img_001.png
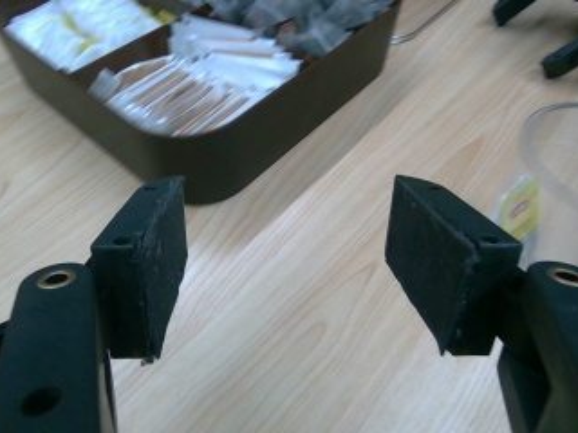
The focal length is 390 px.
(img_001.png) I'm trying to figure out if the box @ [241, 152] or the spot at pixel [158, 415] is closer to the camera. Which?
spot at pixel [158, 415]

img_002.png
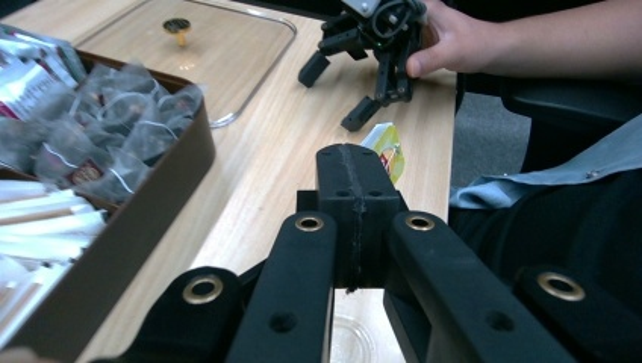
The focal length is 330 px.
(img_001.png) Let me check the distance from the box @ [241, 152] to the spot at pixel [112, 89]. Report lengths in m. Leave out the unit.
0.097

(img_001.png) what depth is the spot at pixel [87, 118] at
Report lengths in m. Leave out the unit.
0.257

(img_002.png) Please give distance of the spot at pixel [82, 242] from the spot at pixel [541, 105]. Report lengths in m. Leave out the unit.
0.438

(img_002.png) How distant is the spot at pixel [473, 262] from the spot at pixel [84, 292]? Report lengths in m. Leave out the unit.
0.221

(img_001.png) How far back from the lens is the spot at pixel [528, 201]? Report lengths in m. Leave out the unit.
0.172

